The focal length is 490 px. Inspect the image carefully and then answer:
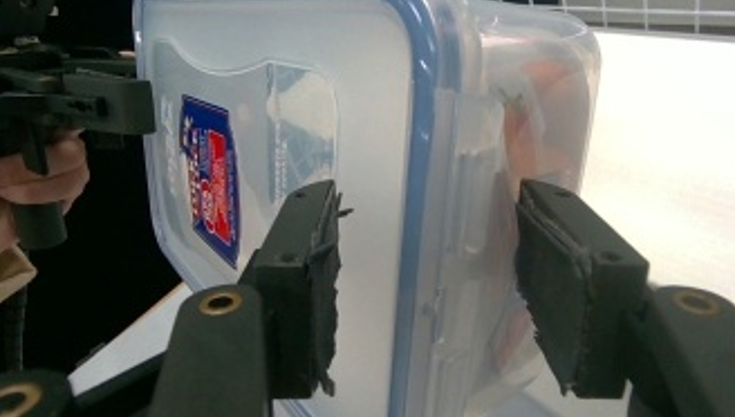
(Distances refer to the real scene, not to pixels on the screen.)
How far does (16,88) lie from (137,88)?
0.05 meters

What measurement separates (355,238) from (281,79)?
0.185 ft

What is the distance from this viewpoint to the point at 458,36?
0.08 metres

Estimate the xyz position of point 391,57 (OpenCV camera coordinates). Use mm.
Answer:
(4, -27, 87)

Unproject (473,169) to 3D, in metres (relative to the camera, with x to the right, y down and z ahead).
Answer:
(0.019, -0.007, 0.085)

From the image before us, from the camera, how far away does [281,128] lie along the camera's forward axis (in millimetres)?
143

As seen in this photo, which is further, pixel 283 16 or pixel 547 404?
pixel 547 404

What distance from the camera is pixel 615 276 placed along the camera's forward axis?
0.07m

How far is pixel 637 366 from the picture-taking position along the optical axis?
68mm

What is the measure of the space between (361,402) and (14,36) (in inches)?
10.89

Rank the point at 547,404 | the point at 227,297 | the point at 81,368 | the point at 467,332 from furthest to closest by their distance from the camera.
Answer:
1. the point at 81,368
2. the point at 547,404
3. the point at 467,332
4. the point at 227,297

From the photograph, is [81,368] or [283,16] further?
[81,368]

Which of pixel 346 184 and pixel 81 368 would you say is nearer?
pixel 346 184

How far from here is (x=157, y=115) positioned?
0.23 metres

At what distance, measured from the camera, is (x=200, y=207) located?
0.714 ft

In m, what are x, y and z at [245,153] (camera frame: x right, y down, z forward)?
(-0.043, -0.019, 0.172)

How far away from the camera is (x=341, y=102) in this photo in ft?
0.34

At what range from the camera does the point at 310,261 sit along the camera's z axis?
2.86 inches

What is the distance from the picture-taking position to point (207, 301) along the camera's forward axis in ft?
0.22

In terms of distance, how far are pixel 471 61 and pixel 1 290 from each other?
0.35 m

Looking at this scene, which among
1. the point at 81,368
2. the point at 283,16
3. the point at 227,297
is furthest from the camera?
the point at 81,368

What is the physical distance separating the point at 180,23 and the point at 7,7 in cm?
12.4
